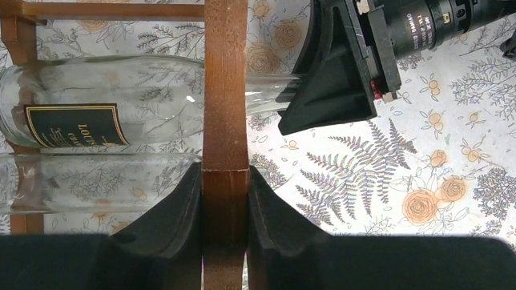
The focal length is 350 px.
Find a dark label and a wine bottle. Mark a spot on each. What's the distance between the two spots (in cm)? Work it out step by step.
Dark label: at (66, 126), depth ≈ 26.5 cm
Wine bottle: at (114, 100), depth ≈ 26.8 cm
Gap in the image plane ≈ 4.1 cm
Depth gap = 26.8 - 26.5 = 0.3 cm
Total distance = √(gap in the image plane² + depth gap²) = √(4.1² + 0.3²) = 4.1 cm
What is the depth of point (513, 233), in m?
0.38
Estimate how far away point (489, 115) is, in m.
0.37
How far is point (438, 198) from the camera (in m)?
0.38
